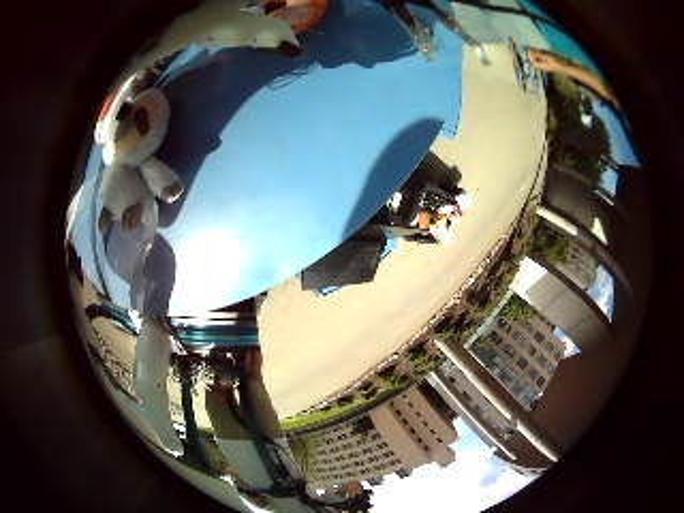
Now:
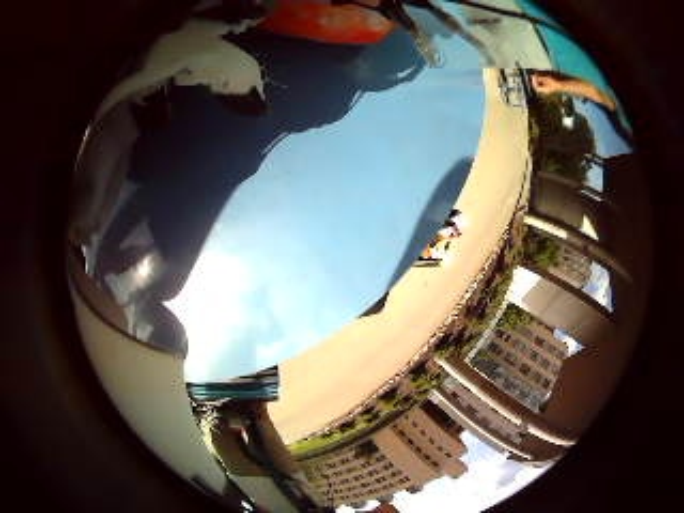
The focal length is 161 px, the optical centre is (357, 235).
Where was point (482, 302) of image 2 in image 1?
[486, 288]
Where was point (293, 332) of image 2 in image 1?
[257, 260]
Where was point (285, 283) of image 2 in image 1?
[246, 211]
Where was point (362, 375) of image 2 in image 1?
[361, 348]
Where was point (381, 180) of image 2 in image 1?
[323, 131]
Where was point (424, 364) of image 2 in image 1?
[423, 344]
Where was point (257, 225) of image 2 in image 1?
[226, 165]
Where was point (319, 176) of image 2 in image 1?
[269, 129]
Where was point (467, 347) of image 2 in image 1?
[467, 332]
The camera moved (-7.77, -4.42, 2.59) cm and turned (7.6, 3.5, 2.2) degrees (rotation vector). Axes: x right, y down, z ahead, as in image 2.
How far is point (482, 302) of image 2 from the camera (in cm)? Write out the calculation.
Match in image 1: (486, 288)
Lens distortion: too large to triangulate
Estimated depth ≈ 393.7 cm
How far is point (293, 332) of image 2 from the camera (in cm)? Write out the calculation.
Match in image 1: (257, 260)
Lens distortion: too large to triangulate
Estimated depth ≈ 16.1 cm
